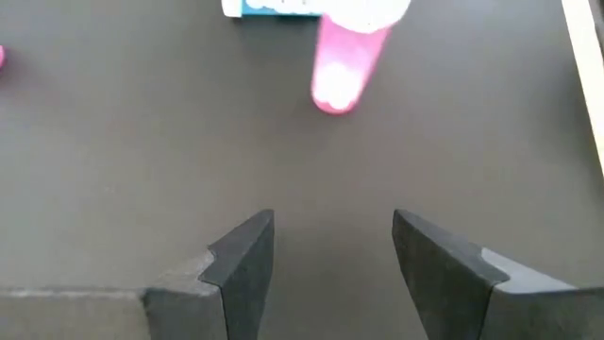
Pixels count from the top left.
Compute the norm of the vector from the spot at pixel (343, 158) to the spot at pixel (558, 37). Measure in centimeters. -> 14.9 centimeters.
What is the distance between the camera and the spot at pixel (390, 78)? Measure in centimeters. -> 15.5 centimeters.
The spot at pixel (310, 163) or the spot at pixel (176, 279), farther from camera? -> The spot at pixel (310, 163).
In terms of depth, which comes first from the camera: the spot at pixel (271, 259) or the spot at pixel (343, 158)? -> The spot at pixel (271, 259).
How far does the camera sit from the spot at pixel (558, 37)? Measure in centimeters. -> 17.2 centimeters.
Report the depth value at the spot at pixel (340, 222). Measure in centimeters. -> 13.0 centimeters.
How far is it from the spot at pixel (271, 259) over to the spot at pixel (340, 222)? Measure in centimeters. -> 4.1 centimeters.
